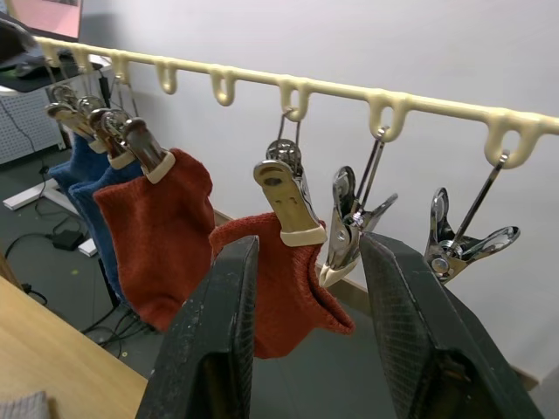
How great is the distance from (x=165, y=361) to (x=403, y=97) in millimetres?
163

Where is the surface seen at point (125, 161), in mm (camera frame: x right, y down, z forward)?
(-108, -32, 236)

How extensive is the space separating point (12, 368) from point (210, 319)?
0.322m

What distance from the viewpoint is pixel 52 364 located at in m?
0.288

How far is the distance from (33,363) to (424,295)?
34.4 cm

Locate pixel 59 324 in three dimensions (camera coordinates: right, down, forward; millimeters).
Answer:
(-208, 110, 315)

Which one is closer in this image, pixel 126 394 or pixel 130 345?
pixel 126 394

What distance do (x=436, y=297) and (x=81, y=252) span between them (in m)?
1.358

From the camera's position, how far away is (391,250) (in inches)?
3.32

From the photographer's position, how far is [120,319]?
1030mm

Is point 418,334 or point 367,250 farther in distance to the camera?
point 367,250

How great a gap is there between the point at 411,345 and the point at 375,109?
0.451 ft

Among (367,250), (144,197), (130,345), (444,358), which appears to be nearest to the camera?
(444,358)

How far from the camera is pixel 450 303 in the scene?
68mm

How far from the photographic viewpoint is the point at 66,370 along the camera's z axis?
28.5cm

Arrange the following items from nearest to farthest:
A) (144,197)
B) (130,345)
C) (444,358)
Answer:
(444,358), (144,197), (130,345)

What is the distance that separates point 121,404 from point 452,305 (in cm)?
29.3

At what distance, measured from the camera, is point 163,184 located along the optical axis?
9.71 inches

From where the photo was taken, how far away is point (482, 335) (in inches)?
2.47

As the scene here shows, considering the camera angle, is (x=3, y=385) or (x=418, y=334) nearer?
(x=418, y=334)

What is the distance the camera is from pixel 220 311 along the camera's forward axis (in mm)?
68

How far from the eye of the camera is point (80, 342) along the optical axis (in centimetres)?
30.4

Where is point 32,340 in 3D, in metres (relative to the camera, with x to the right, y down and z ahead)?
(-0.224, 0.120, 0.303)
